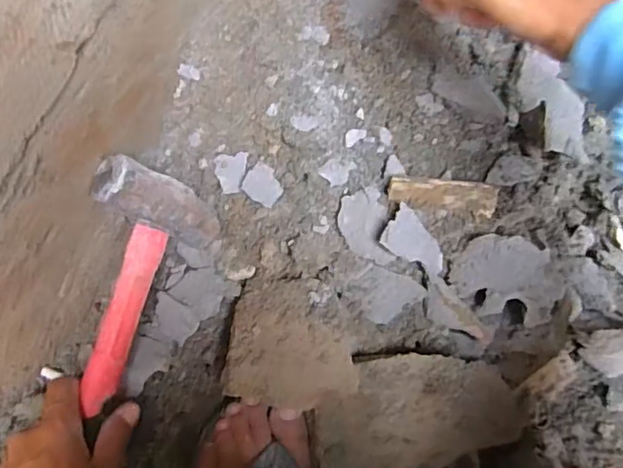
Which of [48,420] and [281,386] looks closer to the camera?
[48,420]

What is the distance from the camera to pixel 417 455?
0.500m

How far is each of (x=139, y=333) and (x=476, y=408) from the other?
307 millimetres

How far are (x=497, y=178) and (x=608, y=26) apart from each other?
0.225 m

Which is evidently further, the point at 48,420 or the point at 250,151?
the point at 250,151

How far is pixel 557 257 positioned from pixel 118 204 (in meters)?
0.375

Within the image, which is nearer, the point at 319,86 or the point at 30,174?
the point at 30,174

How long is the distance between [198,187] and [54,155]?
0.148m

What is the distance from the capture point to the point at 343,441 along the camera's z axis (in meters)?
0.481

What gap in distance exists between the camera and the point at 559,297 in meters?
0.502

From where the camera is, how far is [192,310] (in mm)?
497

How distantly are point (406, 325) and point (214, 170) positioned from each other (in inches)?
9.03

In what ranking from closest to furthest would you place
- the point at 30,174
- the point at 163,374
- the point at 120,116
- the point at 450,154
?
1. the point at 30,174
2. the point at 120,116
3. the point at 163,374
4. the point at 450,154

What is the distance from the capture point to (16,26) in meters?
0.297

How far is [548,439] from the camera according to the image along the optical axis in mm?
593

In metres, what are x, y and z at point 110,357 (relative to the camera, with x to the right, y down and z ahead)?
(-0.154, 0.095, 0.434)

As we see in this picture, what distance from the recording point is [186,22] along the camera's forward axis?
458mm

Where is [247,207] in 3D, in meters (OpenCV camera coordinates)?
(-0.057, -0.024, 0.505)

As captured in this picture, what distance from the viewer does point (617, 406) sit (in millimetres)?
587

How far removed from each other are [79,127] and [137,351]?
200mm

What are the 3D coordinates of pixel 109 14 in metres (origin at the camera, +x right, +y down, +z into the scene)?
(-0.130, -0.141, 0.364)

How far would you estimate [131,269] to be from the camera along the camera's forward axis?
448 millimetres

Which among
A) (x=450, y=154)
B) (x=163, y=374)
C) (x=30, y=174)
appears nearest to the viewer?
(x=30, y=174)
